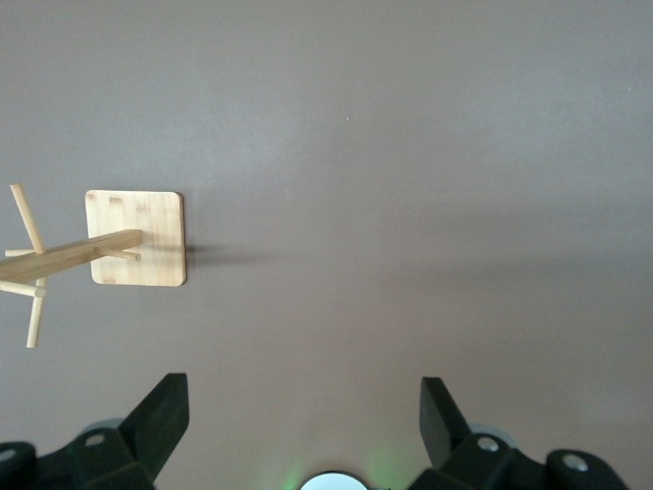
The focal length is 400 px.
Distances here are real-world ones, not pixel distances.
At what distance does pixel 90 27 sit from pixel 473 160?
635mm

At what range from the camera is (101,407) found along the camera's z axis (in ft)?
2.379

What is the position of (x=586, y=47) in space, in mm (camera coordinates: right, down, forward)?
(386, -304, 590)

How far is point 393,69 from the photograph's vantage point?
605mm

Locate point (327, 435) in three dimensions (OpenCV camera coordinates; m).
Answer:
(-0.005, 0.339, 0.719)

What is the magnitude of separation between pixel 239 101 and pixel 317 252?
0.889 feet

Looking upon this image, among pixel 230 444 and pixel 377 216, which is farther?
pixel 230 444

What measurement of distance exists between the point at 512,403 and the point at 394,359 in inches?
8.91

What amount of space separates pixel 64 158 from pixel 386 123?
0.529m

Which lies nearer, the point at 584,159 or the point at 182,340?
the point at 584,159

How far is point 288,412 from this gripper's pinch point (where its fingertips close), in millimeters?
601

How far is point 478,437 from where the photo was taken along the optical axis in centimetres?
11.2

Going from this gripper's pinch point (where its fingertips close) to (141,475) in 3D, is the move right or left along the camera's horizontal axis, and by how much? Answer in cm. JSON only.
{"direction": "left", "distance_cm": 3.1}

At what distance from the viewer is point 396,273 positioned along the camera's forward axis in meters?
0.661

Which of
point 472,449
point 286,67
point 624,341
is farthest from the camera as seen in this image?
point 624,341

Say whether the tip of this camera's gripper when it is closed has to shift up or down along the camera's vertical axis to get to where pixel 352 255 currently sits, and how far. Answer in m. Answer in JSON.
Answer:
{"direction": "up", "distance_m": 0.052}

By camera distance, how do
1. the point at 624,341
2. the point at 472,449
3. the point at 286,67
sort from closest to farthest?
1. the point at 472,449
2. the point at 286,67
3. the point at 624,341

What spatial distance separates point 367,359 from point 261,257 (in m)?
0.255

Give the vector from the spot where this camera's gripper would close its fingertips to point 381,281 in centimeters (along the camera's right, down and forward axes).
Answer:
(9.6, -0.9, 50.0)

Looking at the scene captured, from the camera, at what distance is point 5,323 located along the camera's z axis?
2.305 feet

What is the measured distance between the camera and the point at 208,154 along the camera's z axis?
2.093 ft

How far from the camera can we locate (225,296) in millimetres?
679

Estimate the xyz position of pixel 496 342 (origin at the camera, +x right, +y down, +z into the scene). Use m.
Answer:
(0.286, 0.160, 0.676)

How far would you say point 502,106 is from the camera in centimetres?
60.9

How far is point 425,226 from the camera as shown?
646mm

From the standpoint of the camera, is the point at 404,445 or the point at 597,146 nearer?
the point at 597,146

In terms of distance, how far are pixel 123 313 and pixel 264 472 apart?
0.391 m
